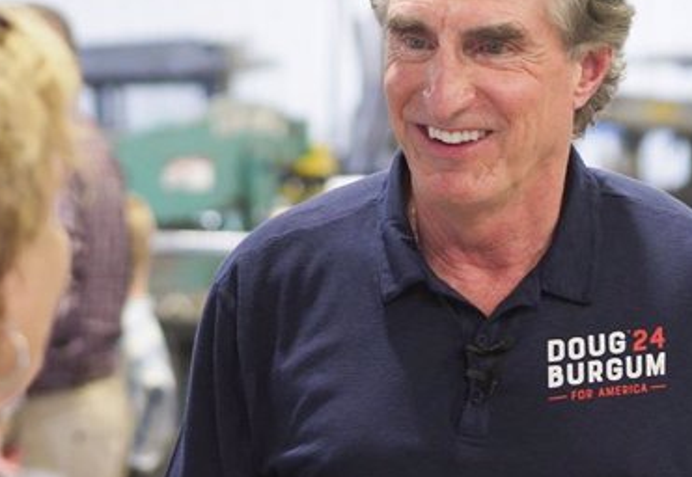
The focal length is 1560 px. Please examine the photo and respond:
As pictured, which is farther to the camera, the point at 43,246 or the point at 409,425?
the point at 409,425

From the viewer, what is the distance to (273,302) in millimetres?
1725

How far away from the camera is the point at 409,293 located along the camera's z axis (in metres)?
1.69

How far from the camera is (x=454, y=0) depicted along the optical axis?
1.66m

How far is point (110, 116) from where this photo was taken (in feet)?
27.3

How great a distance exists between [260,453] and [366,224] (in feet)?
0.93

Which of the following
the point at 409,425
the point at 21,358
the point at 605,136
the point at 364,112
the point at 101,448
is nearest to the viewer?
the point at 21,358

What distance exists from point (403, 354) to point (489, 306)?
0.11 m

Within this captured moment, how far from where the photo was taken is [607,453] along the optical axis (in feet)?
5.29

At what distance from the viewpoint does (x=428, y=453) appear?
5.27ft

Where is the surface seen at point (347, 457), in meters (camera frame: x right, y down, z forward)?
(0.00, 0.23, 1.62)

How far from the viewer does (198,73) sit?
8.07m

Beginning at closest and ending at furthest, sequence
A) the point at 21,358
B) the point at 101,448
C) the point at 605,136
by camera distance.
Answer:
the point at 21,358, the point at 101,448, the point at 605,136

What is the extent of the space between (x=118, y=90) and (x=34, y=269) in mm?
7415

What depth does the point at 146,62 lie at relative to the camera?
7.93 metres

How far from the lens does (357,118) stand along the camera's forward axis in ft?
18.3

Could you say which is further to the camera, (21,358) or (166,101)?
(166,101)

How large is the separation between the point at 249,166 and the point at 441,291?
4538 mm

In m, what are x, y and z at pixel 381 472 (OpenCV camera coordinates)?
(0.04, 0.24, 1.61)

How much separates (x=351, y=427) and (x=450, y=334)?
0.15 metres

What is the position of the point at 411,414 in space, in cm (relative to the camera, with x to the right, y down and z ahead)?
(7, 18, 162)

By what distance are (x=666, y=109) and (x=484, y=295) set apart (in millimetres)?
5921

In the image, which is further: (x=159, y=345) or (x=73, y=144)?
(x=159, y=345)
